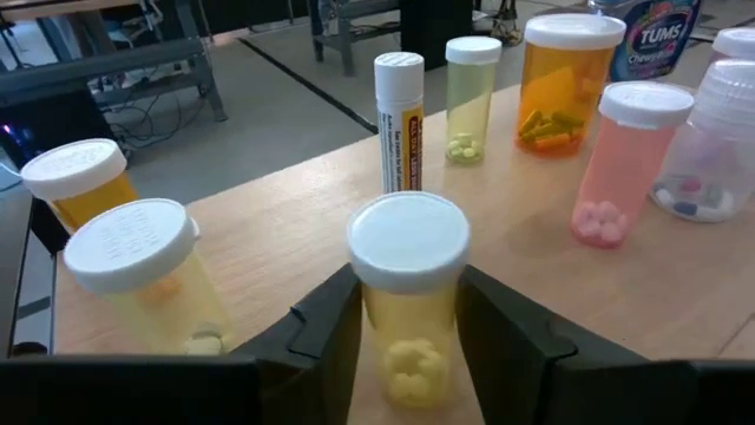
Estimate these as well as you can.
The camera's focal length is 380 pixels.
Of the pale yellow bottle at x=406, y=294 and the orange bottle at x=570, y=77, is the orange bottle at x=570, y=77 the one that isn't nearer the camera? yes
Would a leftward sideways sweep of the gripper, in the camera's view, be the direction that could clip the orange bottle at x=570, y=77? no
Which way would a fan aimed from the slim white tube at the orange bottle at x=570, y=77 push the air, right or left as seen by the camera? right
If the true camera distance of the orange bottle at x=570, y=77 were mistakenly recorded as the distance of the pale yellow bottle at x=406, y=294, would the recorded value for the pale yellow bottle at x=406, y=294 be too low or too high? too high
